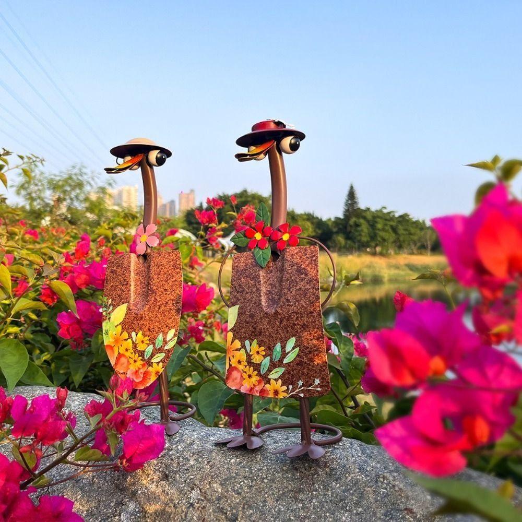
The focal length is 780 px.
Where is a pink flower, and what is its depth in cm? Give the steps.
Position in the image: (141, 445)
Endpoints: (123, 468), (158, 424)
Size in pixels = √((158 − 123)² + (468 − 424)²) = 56 px
True size ≈ 5.0 cm
Depth = focal length × true size / size in pixels = 780 × 5.0 / 56 = 69.6 cm
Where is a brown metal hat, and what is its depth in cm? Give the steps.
Position in the image: (268, 132)
Endpoints: (235, 140), (304, 132)
Size in pixels = √((304 − 235)² + (140 − 132)²) = 69 px
True size ≈ 7.3 cm
Depth = focal length × true size / size in pixels = 780 × 7.3 / 69 = 82.5 cm
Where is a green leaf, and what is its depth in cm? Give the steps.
Position in the image: (212, 399)
Endpoints: (204, 419), (220, 380)
Size in pixels = √((220 − 204)² + (419 − 380)²) = 42 px
True size ≈ 4.8 cm
Depth = focal length × true size / size in pixels = 780 × 4.8 / 42 = 89.1 cm
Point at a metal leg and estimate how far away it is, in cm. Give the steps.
Position in the image: (247, 429)
Endpoints: (239, 447), (252, 395)
Size in pixels = √((252 − 239)² + (447 − 395)²) = 54 px
True size ≈ 5.4 cm
Depth = focal length × true size / size in pixels = 780 × 5.4 / 54 = 78.0 cm
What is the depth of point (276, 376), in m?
0.774
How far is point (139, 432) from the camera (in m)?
0.701
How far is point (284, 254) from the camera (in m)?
0.804
